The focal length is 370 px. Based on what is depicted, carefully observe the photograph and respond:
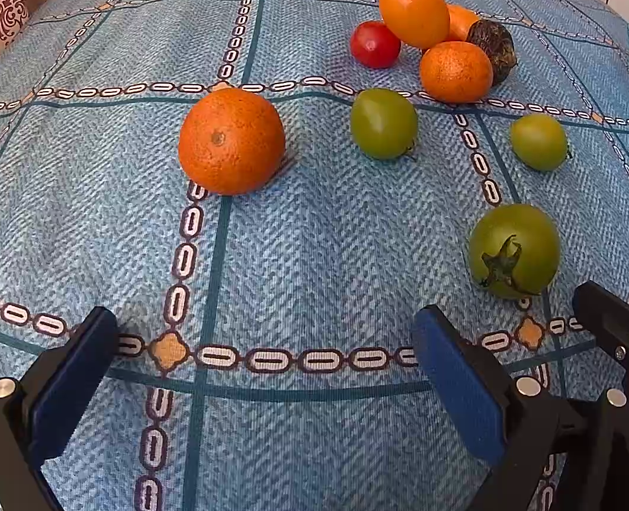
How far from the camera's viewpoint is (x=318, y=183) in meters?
0.140

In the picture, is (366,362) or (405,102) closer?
(366,362)

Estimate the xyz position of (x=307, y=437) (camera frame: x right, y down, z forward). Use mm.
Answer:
(-1, 54, 99)

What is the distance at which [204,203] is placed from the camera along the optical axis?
5.27 inches

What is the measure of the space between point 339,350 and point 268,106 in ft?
0.285

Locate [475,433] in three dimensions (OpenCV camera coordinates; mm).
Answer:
(39, 43, 74)

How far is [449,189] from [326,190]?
55 mm

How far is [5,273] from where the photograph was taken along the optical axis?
10.7 centimetres

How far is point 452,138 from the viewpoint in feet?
0.540

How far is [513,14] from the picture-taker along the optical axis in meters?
0.252

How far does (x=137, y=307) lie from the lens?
113mm

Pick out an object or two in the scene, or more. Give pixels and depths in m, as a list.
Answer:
- lone orange (231, 141): 0.113 m
- smooth orange fruit (414, 11): 0.149 m
- blue checked tablecloth (88, 189): 0.132 m
- mandarin (456, 71): 0.152 m
- red tomato (375, 45): 0.176 m

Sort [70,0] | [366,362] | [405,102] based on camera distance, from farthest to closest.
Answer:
[70,0] → [405,102] → [366,362]

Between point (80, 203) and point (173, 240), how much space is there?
4.8 centimetres

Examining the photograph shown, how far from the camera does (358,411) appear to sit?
104 mm

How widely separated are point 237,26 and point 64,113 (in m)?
0.124

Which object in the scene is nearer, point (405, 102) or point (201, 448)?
point (201, 448)

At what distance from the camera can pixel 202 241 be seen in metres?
0.126
